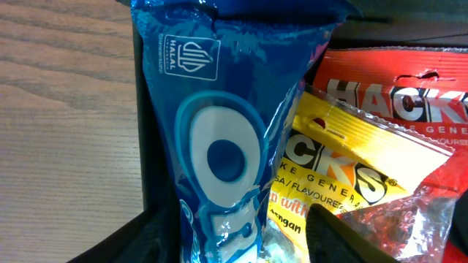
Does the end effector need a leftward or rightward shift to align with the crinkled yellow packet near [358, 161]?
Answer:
For the crinkled yellow packet near [358, 161], it's right.
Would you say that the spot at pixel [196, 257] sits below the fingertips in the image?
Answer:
Yes.
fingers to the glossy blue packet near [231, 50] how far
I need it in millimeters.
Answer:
roughly 66 millimetres
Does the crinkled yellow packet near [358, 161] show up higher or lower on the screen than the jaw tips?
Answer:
The crinkled yellow packet near [358, 161] is higher in the image.
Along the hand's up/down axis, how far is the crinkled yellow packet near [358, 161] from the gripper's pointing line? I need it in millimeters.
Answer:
Shift 15 millimetres up to line up.
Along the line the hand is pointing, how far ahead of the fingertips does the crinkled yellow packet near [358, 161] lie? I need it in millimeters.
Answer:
Something like 16 millimetres.
